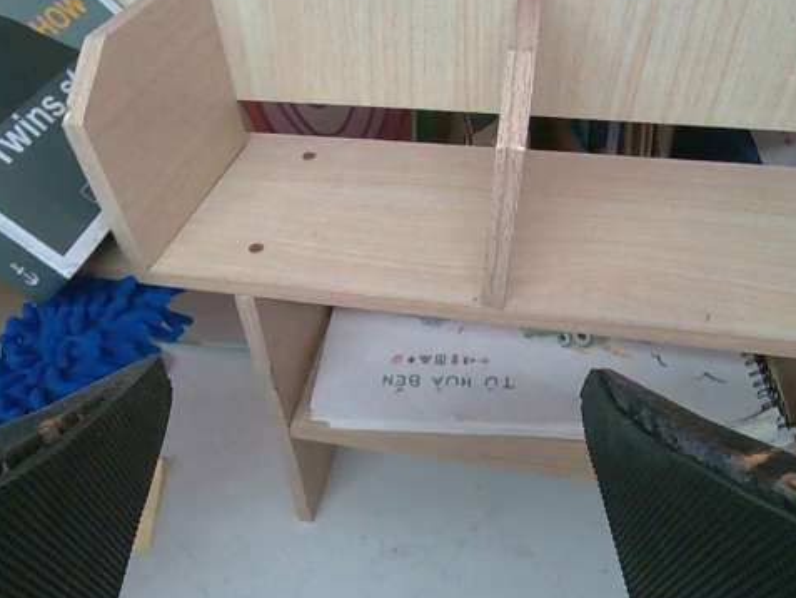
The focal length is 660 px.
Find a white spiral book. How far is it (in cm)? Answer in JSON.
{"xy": [392, 373], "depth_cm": 43.6}
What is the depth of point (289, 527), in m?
0.509
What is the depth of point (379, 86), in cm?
39.8
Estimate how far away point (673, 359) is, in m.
0.422
